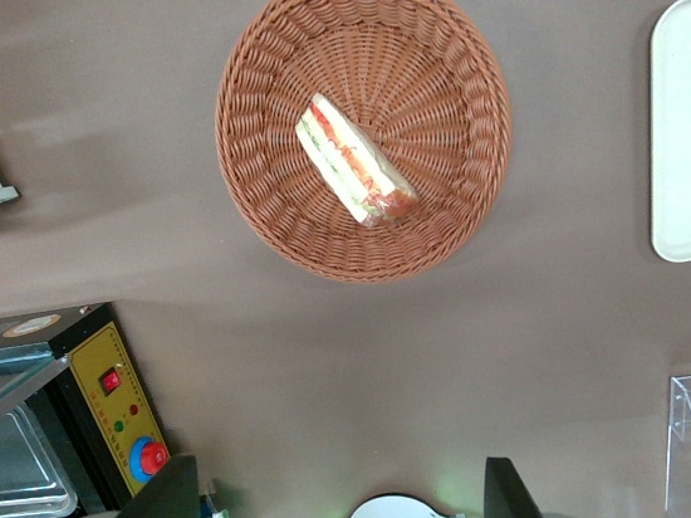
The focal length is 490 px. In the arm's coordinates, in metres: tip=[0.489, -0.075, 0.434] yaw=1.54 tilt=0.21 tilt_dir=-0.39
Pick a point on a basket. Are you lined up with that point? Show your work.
Basket: at (407, 68)
Going straight down, the gripper lands at: (395, 223)
Gap right in the picture: about 0.011 m
Gap up in the picture: about 0.159 m
Picture right, in the arm's axes = (cos(yaw), sin(yaw)) = (cos(1.54), sin(1.54)) = (0.031, 1.000)
Picture up, in the arm's axes = (-sin(yaw), cos(yaw)) = (-1.000, 0.031)
Move = gap right * picture right + gap up * picture up = 0.011 * (0.031, 1.000) + 0.159 * (-1.000, 0.031) = (-0.159, 0.016) m
Goal = tip + move = (0.489, -0.075) + (-0.159, 0.016) = (0.330, -0.059) m
Distance to move = sqrt((-0.159)^2 + 0.016^2) = 0.160 m
Lined up (within 0.02 m)? 0.160 >= 0.02, so no
